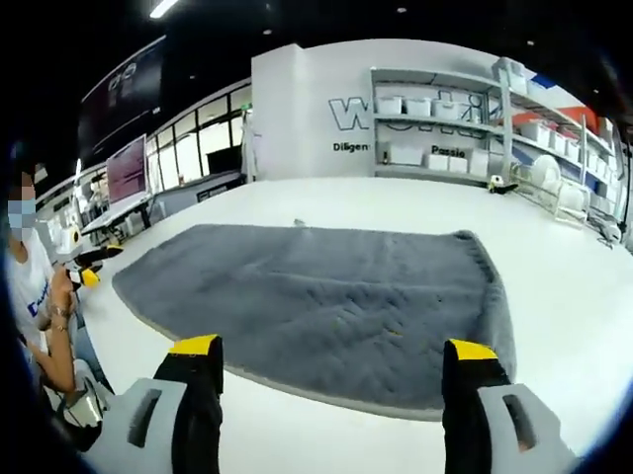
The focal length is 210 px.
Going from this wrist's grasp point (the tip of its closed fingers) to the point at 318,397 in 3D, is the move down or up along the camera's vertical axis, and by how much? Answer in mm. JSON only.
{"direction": "down", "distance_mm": 65}

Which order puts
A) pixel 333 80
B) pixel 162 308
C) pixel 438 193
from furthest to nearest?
1. pixel 333 80
2. pixel 438 193
3. pixel 162 308

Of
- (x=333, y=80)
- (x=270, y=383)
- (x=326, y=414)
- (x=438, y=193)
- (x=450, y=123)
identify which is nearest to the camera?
(x=326, y=414)

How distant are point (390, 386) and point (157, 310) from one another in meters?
0.31

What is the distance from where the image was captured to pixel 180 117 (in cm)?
328.9

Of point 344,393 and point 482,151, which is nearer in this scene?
point 344,393

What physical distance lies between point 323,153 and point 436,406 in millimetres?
2869

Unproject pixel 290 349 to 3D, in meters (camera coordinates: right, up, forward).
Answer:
(-0.036, -0.098, 0.180)

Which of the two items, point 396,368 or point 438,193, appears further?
point 438,193

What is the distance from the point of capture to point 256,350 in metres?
0.18

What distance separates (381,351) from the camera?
0.17 metres

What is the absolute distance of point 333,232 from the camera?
0.40 metres

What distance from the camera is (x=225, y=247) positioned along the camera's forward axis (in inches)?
15.19

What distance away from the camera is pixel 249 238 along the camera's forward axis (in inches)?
16.21

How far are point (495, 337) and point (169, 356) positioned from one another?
0.24m

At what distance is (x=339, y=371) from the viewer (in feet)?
0.51

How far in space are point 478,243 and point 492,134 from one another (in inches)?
106.83

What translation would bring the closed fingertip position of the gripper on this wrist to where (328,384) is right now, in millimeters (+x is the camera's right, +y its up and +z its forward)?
(-11, -58, 17)

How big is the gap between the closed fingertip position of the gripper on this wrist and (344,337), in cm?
7.1

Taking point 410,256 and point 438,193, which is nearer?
point 410,256

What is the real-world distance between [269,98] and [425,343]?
309.8cm

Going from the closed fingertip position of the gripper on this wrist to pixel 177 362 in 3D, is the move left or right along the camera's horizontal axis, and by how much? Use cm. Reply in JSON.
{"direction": "left", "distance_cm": 7.9}

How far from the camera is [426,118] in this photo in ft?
5.51

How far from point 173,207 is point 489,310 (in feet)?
9.88

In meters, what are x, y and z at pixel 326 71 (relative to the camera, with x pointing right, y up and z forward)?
(-0.016, 2.335, 2.059)

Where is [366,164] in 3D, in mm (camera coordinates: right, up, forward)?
(502, 1078, 2557)

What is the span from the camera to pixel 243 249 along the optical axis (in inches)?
14.54
